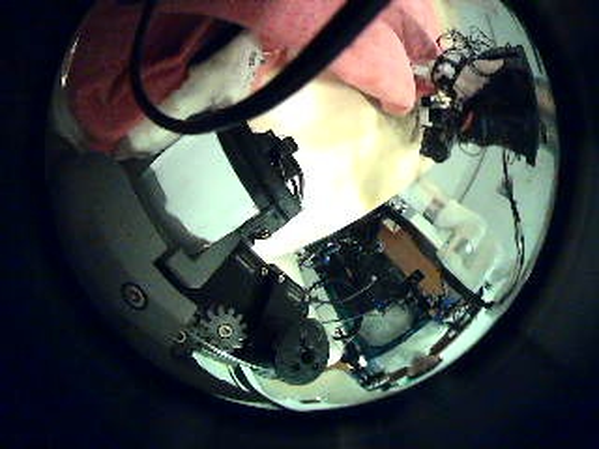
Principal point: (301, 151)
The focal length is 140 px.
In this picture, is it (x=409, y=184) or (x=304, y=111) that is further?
(x=409, y=184)

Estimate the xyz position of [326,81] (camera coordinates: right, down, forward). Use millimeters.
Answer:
(28, -78, 145)

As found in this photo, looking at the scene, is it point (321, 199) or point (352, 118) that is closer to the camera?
point (352, 118)

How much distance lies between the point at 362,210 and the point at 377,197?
45 millimetres

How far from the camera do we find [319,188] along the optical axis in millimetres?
209

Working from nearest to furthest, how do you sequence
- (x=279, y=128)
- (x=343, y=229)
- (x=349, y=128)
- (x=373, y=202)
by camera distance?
(x=279, y=128)
(x=349, y=128)
(x=373, y=202)
(x=343, y=229)

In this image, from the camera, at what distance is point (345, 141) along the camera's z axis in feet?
0.621

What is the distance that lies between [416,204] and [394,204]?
107 millimetres

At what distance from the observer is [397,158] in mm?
255

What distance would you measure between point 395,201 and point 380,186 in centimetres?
22.8

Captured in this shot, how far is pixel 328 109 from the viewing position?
16.1 cm

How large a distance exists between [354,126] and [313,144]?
0.209ft

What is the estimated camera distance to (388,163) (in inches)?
9.84

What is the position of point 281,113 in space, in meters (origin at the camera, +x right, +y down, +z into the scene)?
(-0.021, -0.040, 0.145)

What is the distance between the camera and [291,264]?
0.268m

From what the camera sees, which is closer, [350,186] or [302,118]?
[302,118]

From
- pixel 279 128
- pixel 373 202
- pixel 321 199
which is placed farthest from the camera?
pixel 373 202

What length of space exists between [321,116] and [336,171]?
88 mm

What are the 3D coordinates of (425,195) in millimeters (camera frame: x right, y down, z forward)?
(355, 126, 309)

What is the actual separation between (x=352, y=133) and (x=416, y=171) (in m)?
0.289

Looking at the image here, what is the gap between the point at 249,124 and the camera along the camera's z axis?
0.138 meters

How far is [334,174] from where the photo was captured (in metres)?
0.208

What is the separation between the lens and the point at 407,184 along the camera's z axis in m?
0.327
